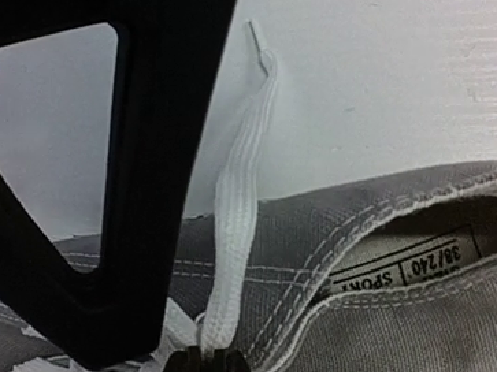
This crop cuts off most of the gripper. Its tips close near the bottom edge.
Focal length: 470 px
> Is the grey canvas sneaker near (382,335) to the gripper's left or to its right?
right
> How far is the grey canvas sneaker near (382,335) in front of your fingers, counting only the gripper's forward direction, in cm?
approximately 1.7 cm
